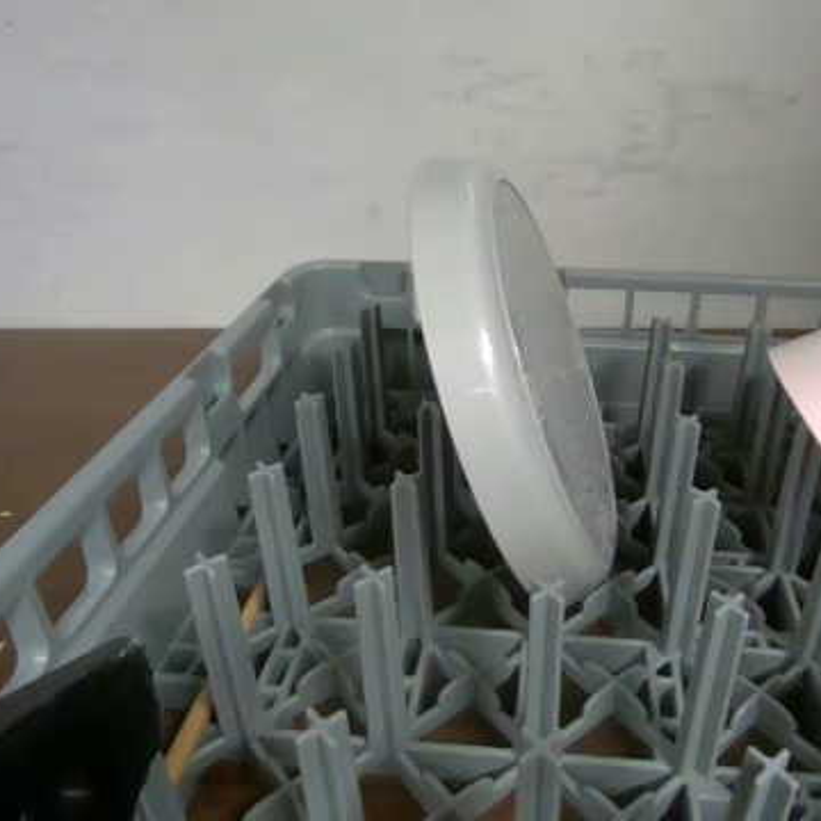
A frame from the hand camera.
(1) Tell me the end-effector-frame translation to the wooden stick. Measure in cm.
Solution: 10.8 to the left, 13.6 down, 11.9 forward
